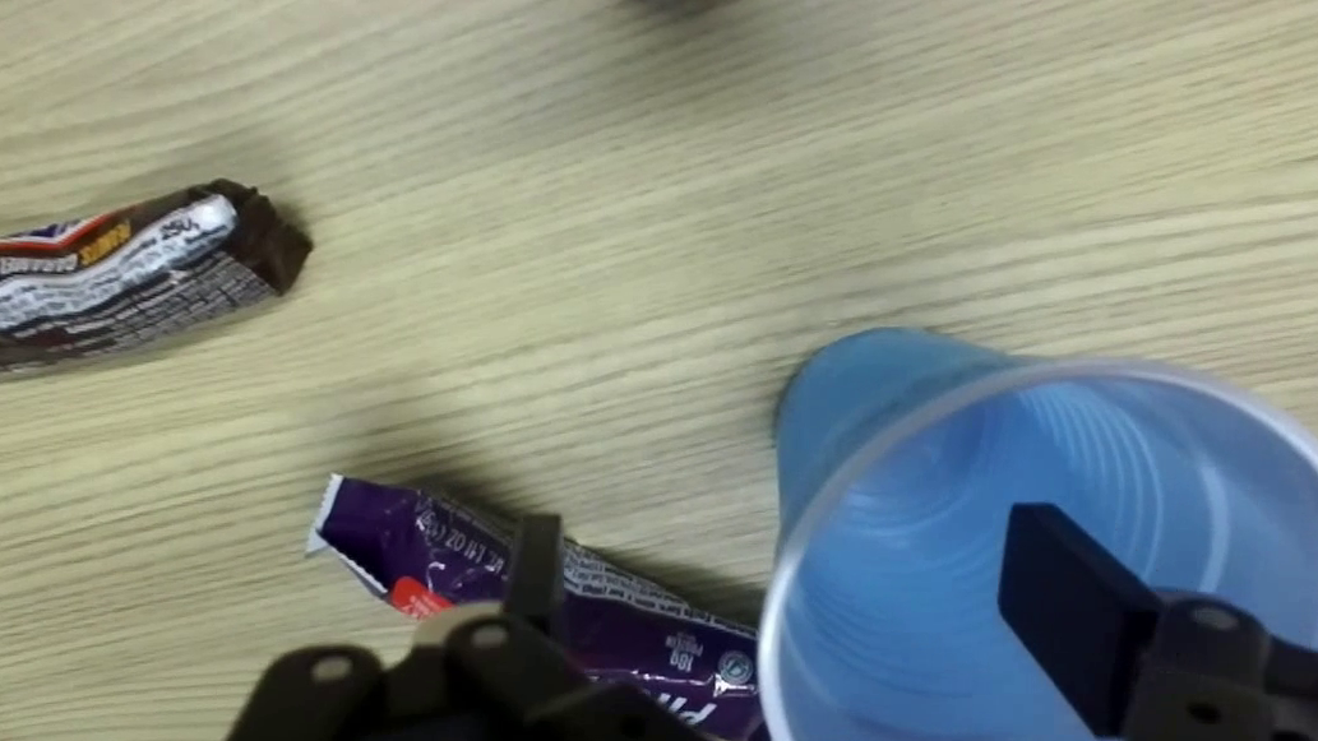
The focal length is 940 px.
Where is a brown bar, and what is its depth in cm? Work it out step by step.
Pixel: (64, 288)
Edge pixels: (44, 227), (78, 361)
Span in the image = sqrt((78 - 44)^2 + (361 - 227)^2) = 138 px
Real span: about 3.4 cm
Depth = focal length * real span / span in the image = 940 * 3.4 / 138 = 23.2 cm
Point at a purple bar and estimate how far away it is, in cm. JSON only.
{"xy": [643, 639], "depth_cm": 24.8}
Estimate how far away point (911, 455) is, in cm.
25.8
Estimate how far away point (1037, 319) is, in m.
0.25
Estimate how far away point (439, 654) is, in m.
0.12
